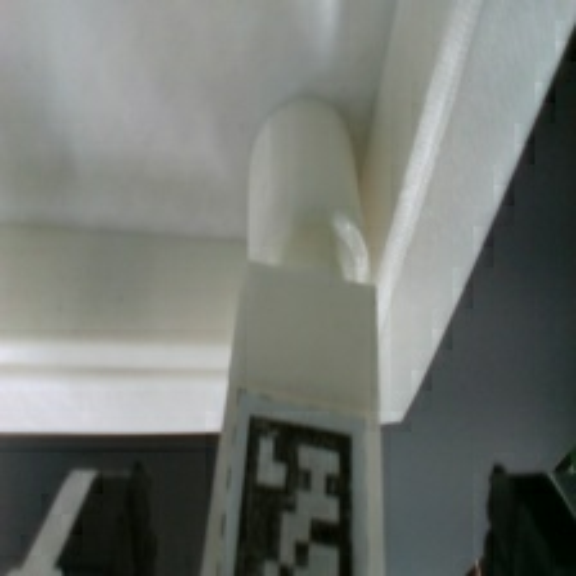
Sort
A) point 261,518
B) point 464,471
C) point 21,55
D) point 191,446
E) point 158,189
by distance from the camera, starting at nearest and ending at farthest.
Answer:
point 261,518 < point 21,55 < point 158,189 < point 191,446 < point 464,471

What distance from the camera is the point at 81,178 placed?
0.122 metres

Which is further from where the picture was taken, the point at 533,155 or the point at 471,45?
the point at 533,155

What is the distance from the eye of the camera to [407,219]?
10.2cm

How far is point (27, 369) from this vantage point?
0.391 ft

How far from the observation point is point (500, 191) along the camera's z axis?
0.333 feet

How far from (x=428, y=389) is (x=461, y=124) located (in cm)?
12.1

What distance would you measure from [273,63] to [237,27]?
0.011m

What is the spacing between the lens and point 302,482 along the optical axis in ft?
0.247

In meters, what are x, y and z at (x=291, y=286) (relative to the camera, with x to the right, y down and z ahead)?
(0.000, 0.000, 0.091)

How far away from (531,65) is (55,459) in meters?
0.214

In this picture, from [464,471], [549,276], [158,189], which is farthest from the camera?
[464,471]

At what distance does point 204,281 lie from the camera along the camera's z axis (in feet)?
0.429

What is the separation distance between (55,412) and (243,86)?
0.273 feet

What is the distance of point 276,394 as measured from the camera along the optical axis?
8.1 cm

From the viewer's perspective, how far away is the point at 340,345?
0.286 feet

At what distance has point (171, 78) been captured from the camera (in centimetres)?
11.0

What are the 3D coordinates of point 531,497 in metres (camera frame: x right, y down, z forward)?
(0.043, 0.022, 0.074)

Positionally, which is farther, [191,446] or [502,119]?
[191,446]

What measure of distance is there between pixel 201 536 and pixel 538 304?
200 mm

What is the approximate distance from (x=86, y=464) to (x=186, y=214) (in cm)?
11.9

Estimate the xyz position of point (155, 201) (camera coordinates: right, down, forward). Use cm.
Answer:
(-4.3, -1.4, 12.8)
